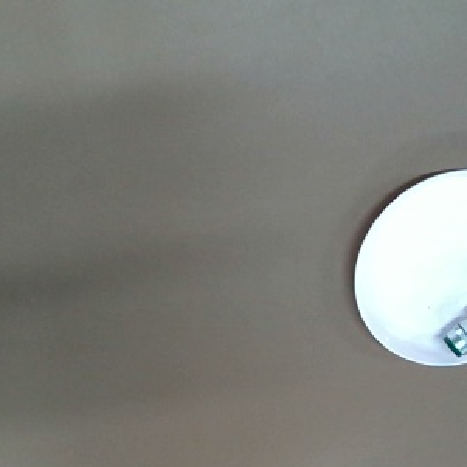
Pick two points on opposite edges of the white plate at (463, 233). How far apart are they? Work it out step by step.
True span ≈ 17.9 cm
Edge pixels: (457, 171), (457, 363)
Span in the image = 363 - 171 = 192 px
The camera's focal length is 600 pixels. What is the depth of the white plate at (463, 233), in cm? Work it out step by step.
Depth = focal length × true span / span in the image = 600 × 17.9 / 192 = 55.9 cm
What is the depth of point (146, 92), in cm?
47.3
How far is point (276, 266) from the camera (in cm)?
53.8
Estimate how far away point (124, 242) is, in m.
0.521
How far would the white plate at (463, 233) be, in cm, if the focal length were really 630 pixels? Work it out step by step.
Depth = focal length × true span / span in the image = 630 × 17.9 / 192 = 58.7 cm
